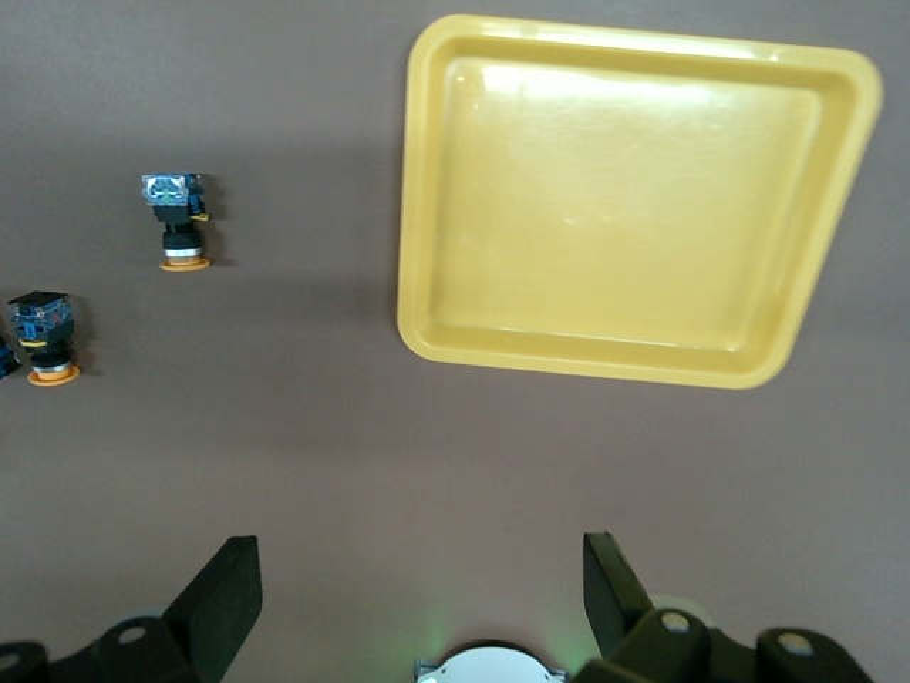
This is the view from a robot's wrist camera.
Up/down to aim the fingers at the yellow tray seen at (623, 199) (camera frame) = Up
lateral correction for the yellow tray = Right
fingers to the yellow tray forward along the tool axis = 11.6 inches
